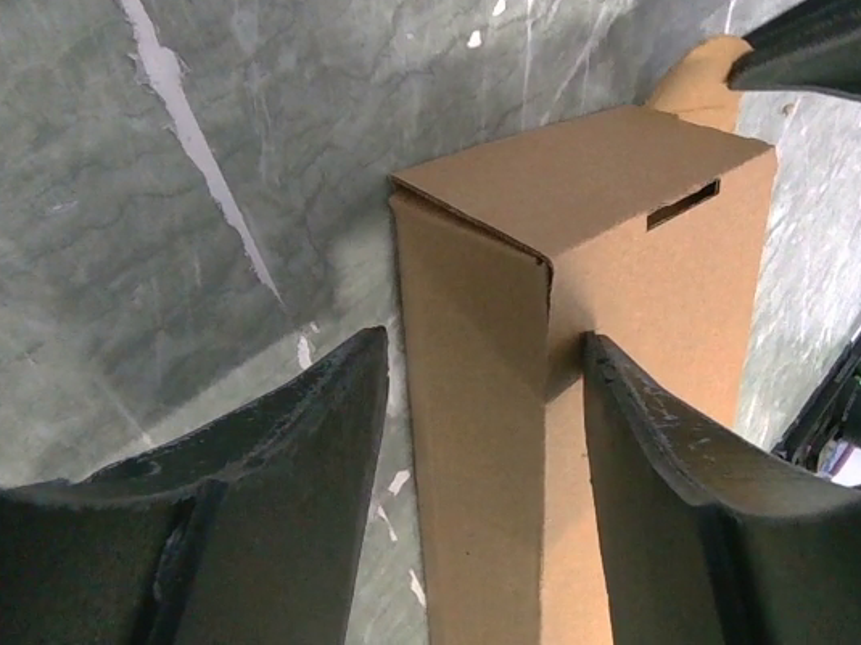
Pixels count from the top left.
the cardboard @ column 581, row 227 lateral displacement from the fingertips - right 2.0 cm
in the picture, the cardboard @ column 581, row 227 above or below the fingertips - above
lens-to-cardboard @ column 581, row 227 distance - 14.1 cm
